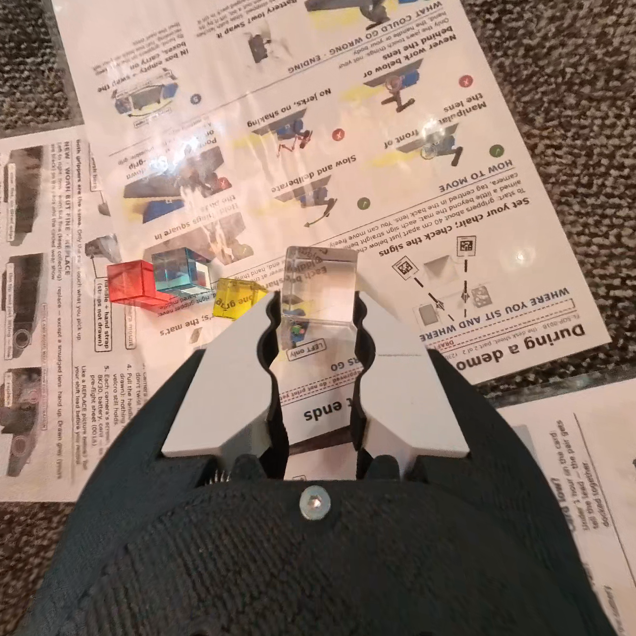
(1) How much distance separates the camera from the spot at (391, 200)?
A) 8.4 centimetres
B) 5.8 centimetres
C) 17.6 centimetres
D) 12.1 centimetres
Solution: C) 17.6 centimetres
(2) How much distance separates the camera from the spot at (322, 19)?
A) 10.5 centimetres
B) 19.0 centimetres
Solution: B) 19.0 centimetres
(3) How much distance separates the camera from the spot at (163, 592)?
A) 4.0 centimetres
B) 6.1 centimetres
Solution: A) 4.0 centimetres
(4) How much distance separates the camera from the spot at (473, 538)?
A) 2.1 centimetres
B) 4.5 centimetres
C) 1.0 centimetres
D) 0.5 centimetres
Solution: B) 4.5 centimetres
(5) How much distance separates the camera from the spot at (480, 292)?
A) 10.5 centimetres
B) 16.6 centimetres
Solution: B) 16.6 centimetres
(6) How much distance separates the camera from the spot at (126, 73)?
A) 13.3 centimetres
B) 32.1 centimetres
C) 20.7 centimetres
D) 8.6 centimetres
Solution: C) 20.7 centimetres
